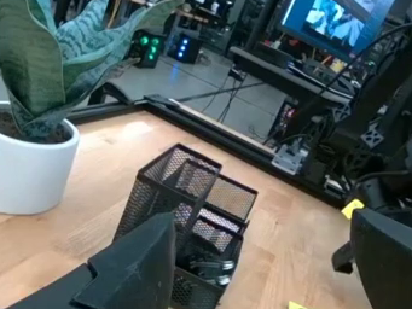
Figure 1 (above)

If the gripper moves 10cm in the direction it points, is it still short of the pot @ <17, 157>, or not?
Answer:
yes
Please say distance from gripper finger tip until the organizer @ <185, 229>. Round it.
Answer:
The organizer @ <185, 229> sits 22cm from the gripper's fingertips.
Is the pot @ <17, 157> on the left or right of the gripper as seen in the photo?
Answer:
Aligning the TCP with the pot @ <17, 157> requires a shift to the left.
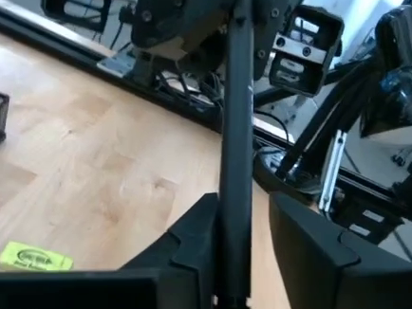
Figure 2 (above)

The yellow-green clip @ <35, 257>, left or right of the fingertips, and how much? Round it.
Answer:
Centering the tool tip on the yellow-green clip @ <35, 257> calls for a sideways translation of 15cm to the left.
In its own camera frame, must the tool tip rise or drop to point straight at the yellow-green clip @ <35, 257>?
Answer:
In the camera picture, the vertical way to aim at the yellow-green clip @ <35, 257> is down.
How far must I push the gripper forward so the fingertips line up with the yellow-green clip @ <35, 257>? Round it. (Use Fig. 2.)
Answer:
The gripper's remaining advance to be level with the yellow-green clip @ <35, 257> is 10cm.
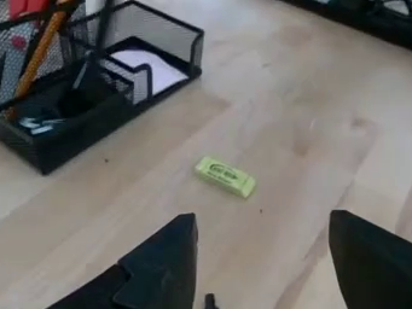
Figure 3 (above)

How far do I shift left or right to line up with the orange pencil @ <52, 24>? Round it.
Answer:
For the fingers to line up with the orange pencil @ <52, 24>, the hand should shift 15cm to the left.
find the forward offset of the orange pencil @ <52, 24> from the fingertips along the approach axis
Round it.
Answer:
Along where the gripper points, the separation between its tips and the orange pencil @ <52, 24> is 23cm.
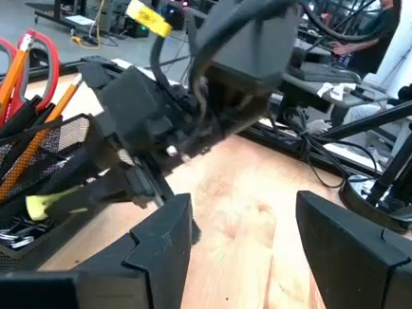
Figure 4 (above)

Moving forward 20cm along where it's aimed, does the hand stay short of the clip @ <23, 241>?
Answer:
no
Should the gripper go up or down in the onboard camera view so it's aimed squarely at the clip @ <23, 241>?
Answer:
In the camera picture, the vertical way to aim at the clip @ <23, 241> is down.
